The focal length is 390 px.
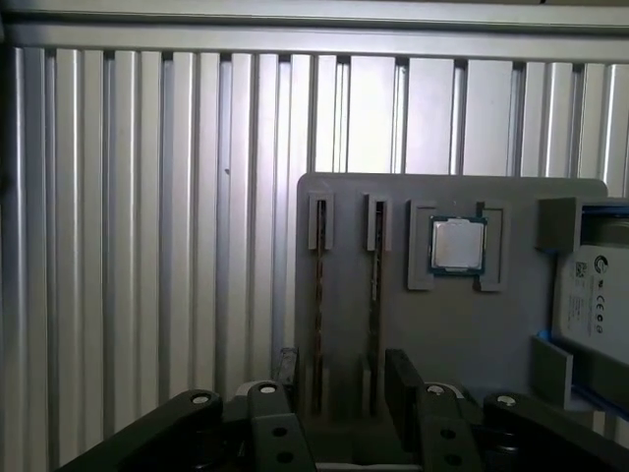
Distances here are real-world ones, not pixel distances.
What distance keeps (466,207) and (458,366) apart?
0.107 metres

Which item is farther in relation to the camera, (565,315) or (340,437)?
(340,437)

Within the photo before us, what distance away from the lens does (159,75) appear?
10.27 inches

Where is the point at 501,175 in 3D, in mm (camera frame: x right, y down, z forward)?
(125, -43, 259)

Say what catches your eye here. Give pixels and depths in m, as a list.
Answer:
- ram (375, 284): 0.251 m
- square silver processor chip (458, 245): 0.245 m
- hard drive (595, 295): 0.217 m
- grey tray (462, 355): 0.262 m

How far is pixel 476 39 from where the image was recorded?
0.256 m

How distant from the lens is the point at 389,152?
0.856 ft

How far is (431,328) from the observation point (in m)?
0.261

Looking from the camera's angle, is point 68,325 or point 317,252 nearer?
point 317,252

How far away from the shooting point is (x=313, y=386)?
26.1 centimetres

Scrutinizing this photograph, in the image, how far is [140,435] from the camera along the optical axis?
0.281 feet

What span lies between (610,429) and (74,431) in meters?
0.381

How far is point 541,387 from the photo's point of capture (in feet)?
0.817

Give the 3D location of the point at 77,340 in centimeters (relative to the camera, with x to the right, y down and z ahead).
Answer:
(-16.8, 7.1, 27.2)

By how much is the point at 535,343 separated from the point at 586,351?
0.116ft

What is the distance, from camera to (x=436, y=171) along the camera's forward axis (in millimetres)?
260

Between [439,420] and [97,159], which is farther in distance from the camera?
[97,159]

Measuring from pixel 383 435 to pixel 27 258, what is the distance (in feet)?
0.908
